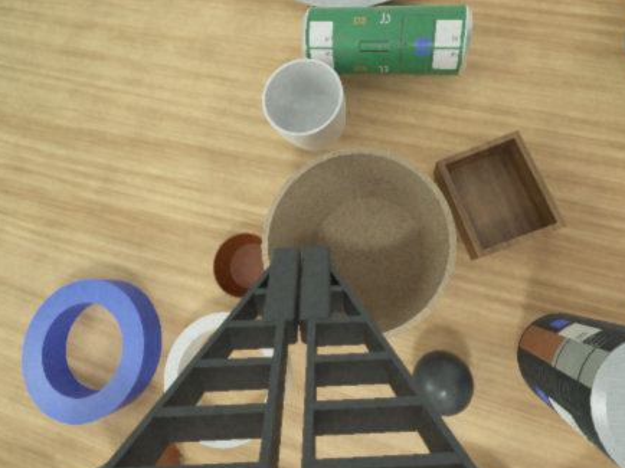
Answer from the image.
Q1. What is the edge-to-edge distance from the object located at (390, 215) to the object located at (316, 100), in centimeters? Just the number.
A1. 3.8

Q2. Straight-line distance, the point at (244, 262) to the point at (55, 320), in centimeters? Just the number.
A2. 16.9

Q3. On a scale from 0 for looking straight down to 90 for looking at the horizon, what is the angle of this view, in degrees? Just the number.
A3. 15

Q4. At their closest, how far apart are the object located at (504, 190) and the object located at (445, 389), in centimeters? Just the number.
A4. 6.9

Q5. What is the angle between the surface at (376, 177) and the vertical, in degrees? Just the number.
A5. 7

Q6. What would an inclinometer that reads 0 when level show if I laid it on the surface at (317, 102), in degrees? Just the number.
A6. 0

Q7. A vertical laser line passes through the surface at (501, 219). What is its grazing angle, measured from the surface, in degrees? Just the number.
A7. 90

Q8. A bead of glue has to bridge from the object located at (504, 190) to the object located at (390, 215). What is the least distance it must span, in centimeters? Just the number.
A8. 2.0

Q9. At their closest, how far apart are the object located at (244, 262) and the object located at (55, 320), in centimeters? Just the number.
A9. 7.0

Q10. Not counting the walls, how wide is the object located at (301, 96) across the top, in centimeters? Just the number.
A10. 6.1

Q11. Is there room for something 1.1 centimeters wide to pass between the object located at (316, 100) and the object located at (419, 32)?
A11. Nope.

